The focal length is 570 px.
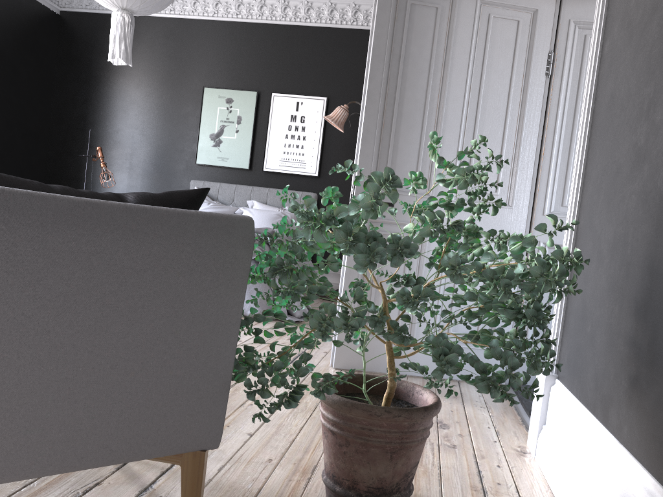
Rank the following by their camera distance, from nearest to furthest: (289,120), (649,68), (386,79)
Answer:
1. (649,68)
2. (386,79)
3. (289,120)

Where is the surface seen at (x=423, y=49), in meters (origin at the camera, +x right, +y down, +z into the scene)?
(0.53, -1.22, 3.32)

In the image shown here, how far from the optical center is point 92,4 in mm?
8169

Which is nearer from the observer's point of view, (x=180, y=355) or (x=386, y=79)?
(x=180, y=355)

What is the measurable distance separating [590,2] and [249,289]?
10.6ft

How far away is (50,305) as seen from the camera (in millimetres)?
1007

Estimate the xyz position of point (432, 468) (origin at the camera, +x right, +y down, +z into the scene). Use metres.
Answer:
(0.36, 0.74, 2.04)

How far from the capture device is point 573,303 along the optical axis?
2162 mm

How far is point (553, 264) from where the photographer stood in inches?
51.7

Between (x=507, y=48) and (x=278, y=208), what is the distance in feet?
14.8

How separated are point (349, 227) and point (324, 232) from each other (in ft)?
0.16

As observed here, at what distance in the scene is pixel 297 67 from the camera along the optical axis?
25.5 ft

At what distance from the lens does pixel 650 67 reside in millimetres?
1658

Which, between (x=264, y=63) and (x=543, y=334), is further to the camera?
(x=264, y=63)

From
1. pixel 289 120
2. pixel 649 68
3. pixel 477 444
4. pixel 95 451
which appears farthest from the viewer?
pixel 289 120

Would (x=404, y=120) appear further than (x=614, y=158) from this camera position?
Yes

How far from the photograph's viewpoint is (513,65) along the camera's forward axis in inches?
133

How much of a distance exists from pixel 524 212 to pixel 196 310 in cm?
267

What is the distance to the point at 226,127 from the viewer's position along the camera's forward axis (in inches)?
311

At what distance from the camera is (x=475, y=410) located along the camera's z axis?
285 cm

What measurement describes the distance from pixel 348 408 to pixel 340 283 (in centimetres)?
183

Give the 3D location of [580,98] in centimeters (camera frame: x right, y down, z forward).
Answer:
(148, -97, 342)

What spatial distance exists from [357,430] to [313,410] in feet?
3.31
